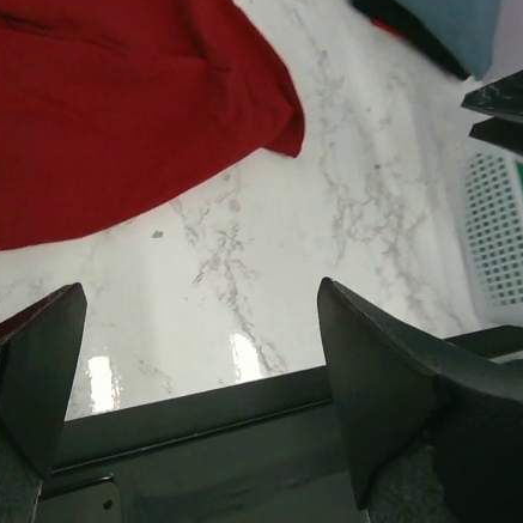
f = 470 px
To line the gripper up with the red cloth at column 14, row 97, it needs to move 147 millimetres to the left.
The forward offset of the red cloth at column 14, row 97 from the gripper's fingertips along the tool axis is 239 millimetres.
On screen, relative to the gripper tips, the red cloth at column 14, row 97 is higher.
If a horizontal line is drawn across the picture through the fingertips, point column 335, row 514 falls below it.
